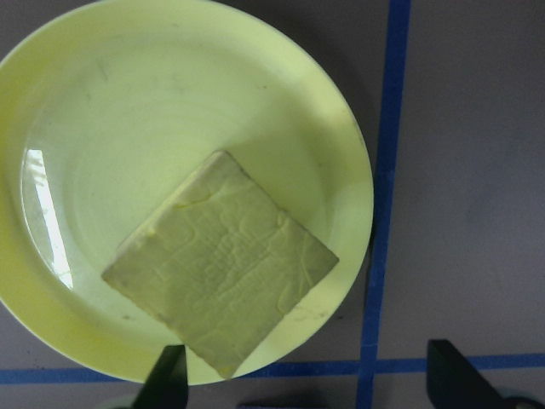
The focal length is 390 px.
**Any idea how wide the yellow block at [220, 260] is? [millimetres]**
65 millimetres.

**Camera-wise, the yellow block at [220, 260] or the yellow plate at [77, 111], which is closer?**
The yellow block.

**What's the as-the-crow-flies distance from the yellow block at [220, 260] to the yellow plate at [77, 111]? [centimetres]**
9.9 centimetres.

